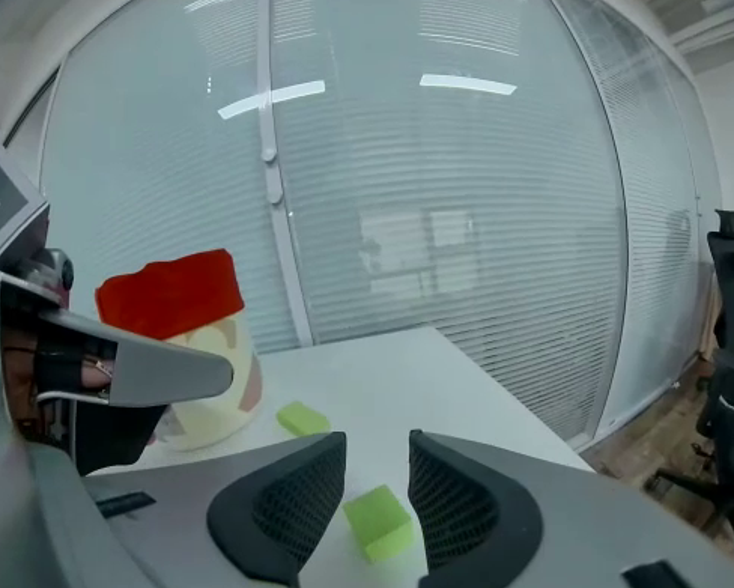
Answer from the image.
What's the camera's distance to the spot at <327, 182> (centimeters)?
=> 46.8 cm.
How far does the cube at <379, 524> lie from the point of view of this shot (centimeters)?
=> 8.5 cm.
